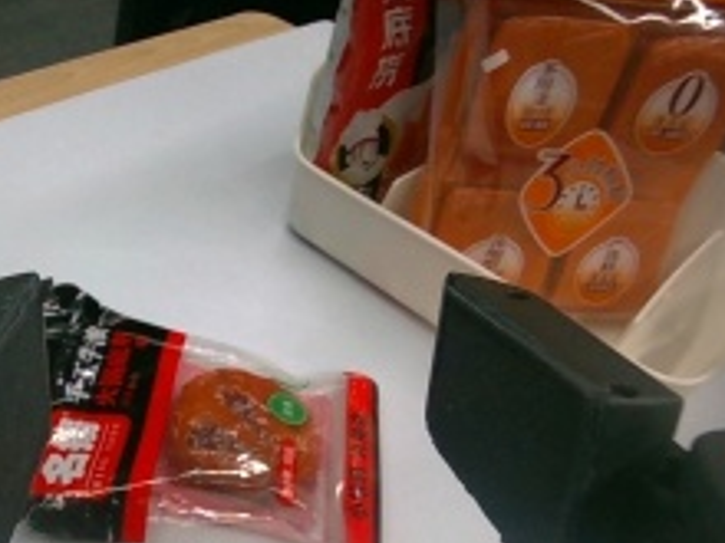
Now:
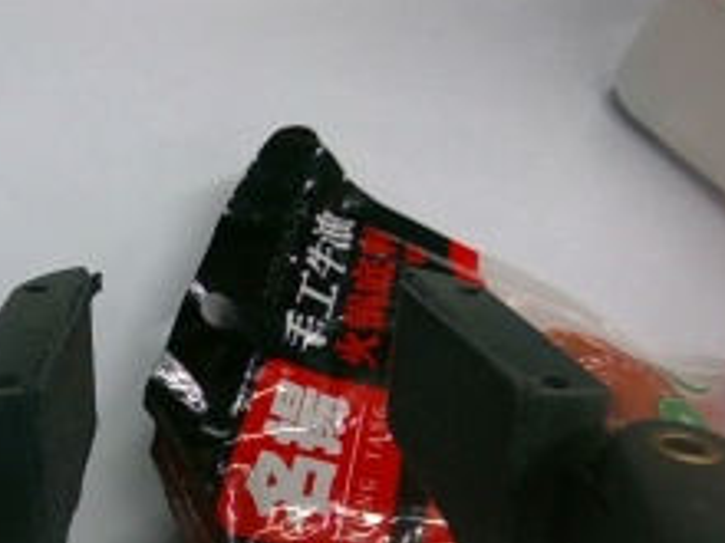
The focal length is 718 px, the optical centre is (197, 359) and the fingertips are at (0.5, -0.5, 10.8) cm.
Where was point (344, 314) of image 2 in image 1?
[101, 379]
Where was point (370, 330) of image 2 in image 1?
[114, 386]
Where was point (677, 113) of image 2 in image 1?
[321, 234]
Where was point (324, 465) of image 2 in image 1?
[83, 456]
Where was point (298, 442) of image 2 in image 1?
[70, 447]
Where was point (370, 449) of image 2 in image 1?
[109, 445]
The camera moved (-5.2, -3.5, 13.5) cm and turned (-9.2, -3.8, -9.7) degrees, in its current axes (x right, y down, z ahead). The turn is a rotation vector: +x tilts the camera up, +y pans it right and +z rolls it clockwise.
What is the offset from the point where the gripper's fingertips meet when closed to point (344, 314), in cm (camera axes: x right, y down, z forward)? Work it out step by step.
In image 1: (101, 379)
Lens distortion: small
Corrected for the turn = (101, 379) rotated by (9.2, 3.8, 9.7) degrees = (156, 251)
Parallax in x = 156 − 344 = -188 px
Pixels from centre = 156 − 197 = -41 px
Depth = (focal length × move right − pixels from centre × move ahead) ÷ parallax = (718 × (-5.2) − (-41) × 13.5) ÷ (-188) = (-3733.6 − (-553.5)) ÷ (-188) = -3180.1 ÷ (-188) = 16.9 cm
Right of the camera = (x − centre x) × depth ÷ focal length = (344 − 197) × 16.9 ÷ 718 = 3.5 cm
Down from the camera = (y − centre y) × depth ÷ focal length = (314 − 359) × 16.9 ÷ 718 = -1.1 cm
From the fingertips = (right, down, depth) − fingertips = (3.5, -1.1, 16.9) − (0.5, -0.5, 10.8) = (3.0, -0.6, 6.1) cm
Would the fingertips close on that exact spot? no
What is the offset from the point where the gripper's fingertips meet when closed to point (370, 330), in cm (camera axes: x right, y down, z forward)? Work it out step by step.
In image 1: (114, 386)
Lens distortion: small
Corrected for the turn = (114, 386) rotated by (9.2, 3.8, 9.7) degrees = (168, 260)
Parallax in x = 168 − 370 = -202 px
Pixels from centre = 168 − 197 = -29 px
Depth = (focal length × move right − pixels from centre × move ahead) ÷ parallax = (718 × (-5.2) − (-29) × 13.5) ÷ (-202) = (-3733.6 − (-391.5)) ÷ (-202) = -3342.1 ÷ (-202) = 16.5 cm
Right of the camera = (x − centre x) × depth ÷ focal length = (370 − 197) × 16.5 ÷ 718 = 4.0 cm
Down from the camera = (y − centre y) × depth ÷ focal length = (330 − 359) × 16.5 ÷ 718 = -0.7 cm
From the fingertips = (right, down, depth) − fingertips = (4.0, -0.7, 16.5) − (0.5, -0.5, 10.8) = (3.5, -0.2, 5.7) cm
Would the fingertips close on that exact spot? no
